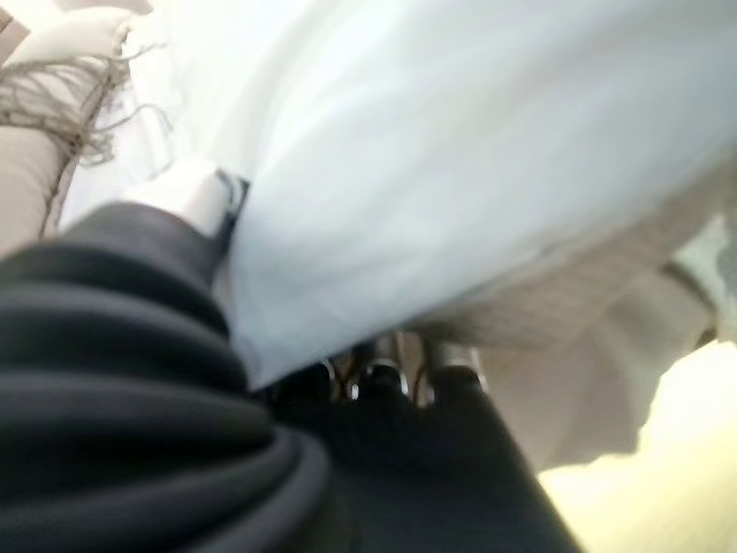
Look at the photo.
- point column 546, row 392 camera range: 36.5 cm
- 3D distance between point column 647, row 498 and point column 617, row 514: 4.2 cm
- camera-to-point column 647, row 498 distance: 42.4 cm
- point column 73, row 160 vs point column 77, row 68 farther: Point column 77, row 68
